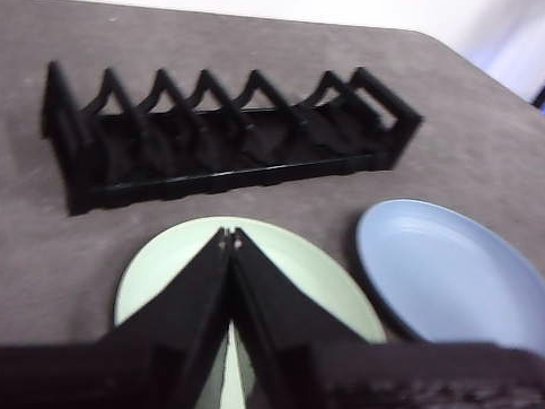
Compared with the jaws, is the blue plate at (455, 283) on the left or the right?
Right
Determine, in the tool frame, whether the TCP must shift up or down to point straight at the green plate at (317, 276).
Down
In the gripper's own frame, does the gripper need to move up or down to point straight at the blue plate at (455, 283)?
Down
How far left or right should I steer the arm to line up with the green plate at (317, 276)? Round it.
Right by 7cm
